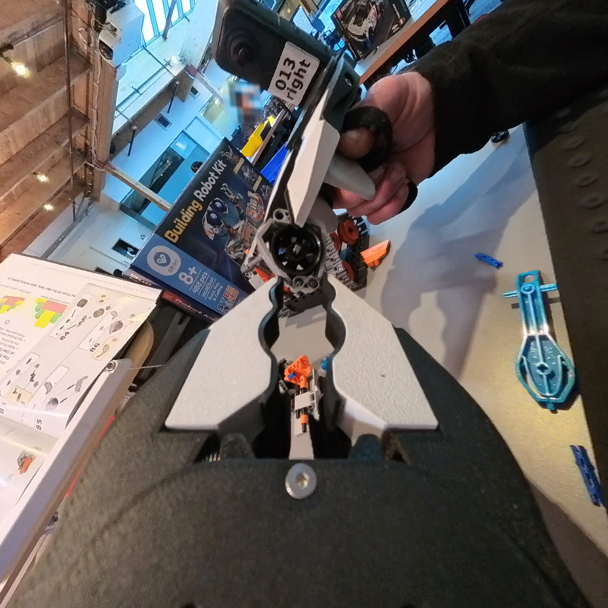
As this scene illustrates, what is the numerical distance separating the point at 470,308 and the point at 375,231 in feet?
0.63

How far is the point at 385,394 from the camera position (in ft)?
0.23

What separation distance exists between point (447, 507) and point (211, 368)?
6.5 centimetres

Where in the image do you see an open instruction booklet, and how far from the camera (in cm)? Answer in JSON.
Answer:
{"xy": [66, 329], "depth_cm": 34.6}

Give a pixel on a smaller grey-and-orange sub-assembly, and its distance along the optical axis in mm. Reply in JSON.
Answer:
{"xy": [302, 391], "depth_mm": 291}

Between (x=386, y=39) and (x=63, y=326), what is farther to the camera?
(x=386, y=39)

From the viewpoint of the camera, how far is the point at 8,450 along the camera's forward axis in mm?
273

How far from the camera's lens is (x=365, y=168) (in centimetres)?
18.7

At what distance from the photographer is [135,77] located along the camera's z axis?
4981 millimetres

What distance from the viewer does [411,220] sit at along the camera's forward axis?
320 mm

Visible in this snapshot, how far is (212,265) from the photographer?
43.3 centimetres

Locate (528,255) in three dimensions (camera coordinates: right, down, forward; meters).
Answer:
(0.175, -0.038, 0.198)

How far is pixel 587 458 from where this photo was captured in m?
0.13

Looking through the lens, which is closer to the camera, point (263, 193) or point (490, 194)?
point (490, 194)

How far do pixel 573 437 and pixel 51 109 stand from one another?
6836mm

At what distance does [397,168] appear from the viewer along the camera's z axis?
0.679 feet

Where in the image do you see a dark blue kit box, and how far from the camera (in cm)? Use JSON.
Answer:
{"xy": [197, 243], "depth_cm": 42.0}

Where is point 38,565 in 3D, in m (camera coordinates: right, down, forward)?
(-0.044, 0.043, 0.042)

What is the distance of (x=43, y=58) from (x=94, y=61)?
608 mm

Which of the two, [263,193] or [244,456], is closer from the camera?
[244,456]

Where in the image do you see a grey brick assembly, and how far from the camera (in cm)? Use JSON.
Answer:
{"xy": [293, 250], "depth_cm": 14.7}
